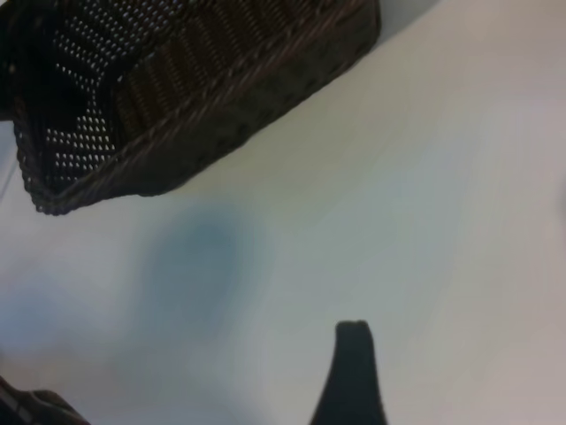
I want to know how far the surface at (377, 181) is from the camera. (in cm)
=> 35.0 cm or so.
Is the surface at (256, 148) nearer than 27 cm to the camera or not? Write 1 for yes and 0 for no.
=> 0
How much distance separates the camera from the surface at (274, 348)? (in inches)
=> Around 13.6 in.
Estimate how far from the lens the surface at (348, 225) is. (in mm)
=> Looks like 350 mm.
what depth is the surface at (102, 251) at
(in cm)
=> Roughly 45.5 cm from the viewpoint.
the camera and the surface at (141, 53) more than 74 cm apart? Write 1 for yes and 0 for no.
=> 0
